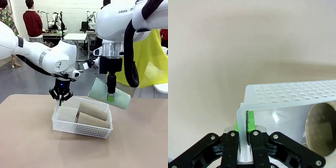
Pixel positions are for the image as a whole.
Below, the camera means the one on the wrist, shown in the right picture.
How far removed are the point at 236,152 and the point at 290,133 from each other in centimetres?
18.5

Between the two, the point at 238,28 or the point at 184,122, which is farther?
the point at 184,122

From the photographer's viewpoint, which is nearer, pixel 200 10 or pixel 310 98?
pixel 310 98

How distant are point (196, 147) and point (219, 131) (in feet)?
0.716

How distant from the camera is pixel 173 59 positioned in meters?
0.240

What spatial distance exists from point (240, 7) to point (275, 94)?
16.3cm

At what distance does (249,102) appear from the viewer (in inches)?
4.41

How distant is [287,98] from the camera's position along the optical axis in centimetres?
11.6

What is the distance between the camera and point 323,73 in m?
0.209

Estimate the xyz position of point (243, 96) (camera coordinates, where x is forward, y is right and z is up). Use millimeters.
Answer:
(246, -17, -24)

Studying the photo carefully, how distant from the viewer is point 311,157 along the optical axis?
73 millimetres

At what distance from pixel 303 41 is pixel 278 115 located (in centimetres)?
14.0

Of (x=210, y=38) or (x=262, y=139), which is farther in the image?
(x=210, y=38)

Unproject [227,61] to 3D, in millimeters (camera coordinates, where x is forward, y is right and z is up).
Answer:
(226, -45, 42)

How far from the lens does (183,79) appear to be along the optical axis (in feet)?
0.832

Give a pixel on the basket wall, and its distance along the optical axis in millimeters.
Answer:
[297,92], 128 millimeters

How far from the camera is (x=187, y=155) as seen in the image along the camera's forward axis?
0.241ft

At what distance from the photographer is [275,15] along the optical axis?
18.8 cm
